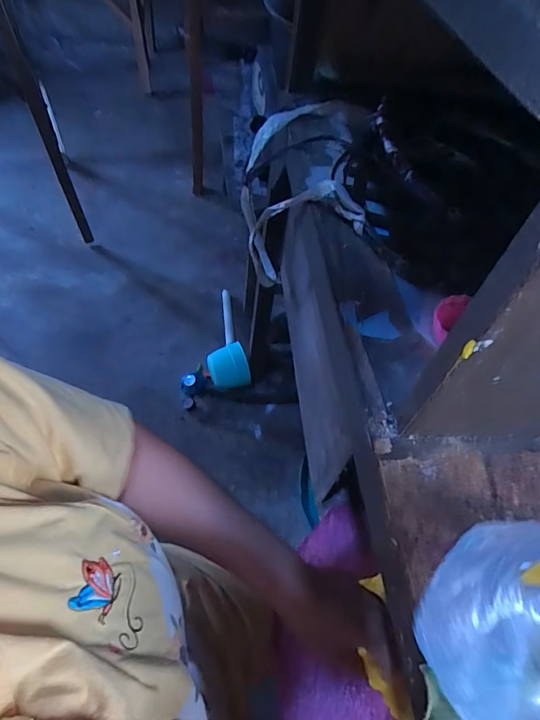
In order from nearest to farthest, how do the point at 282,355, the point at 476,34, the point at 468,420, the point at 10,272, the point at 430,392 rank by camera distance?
the point at 476,34, the point at 430,392, the point at 468,420, the point at 282,355, the point at 10,272

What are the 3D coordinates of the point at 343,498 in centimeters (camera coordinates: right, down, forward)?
(9.9, 19.0, 59.9)

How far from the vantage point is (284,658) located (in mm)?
488

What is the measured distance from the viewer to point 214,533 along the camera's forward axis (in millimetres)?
361

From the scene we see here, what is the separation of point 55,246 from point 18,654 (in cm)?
159.8

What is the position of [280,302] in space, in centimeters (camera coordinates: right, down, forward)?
(3.1, -18.9, 148.8)

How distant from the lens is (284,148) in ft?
1.996

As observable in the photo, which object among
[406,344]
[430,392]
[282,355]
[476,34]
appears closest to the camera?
[476,34]

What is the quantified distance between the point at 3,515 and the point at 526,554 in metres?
0.289

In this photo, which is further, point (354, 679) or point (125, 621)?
point (354, 679)

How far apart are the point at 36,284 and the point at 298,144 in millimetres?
1172

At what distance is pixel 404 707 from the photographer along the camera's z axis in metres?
0.450

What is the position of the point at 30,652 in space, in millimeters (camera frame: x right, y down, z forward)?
(-104, 127, 178)

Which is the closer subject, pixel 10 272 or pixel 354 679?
pixel 354 679

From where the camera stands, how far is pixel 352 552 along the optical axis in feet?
1.776

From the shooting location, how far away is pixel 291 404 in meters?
1.263

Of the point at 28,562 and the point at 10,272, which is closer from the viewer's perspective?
the point at 28,562

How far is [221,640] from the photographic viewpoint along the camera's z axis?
48.6 cm

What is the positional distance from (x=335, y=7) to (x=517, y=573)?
70.4 centimetres

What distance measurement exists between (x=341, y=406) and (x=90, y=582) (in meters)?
0.334

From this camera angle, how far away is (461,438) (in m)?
0.341

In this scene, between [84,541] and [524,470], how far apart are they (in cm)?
30.7

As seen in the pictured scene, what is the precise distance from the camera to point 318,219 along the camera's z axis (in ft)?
1.729
